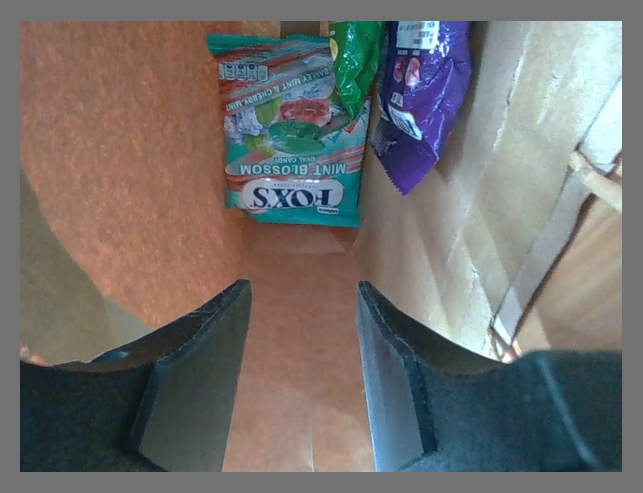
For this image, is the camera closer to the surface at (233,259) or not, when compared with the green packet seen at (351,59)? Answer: Nope.
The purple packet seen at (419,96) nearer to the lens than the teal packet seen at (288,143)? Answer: Yep.
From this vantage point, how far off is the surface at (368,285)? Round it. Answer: That's 15 centimeters.
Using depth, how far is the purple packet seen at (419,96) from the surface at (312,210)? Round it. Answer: Best guess: 22 centimeters.
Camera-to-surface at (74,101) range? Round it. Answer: Maybe 15 centimeters.
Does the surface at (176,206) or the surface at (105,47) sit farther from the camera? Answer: Farther: the surface at (176,206)
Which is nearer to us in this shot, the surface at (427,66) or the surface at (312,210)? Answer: I'd say the surface at (427,66).
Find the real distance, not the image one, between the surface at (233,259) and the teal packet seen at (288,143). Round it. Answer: Straight line: 12 centimeters.
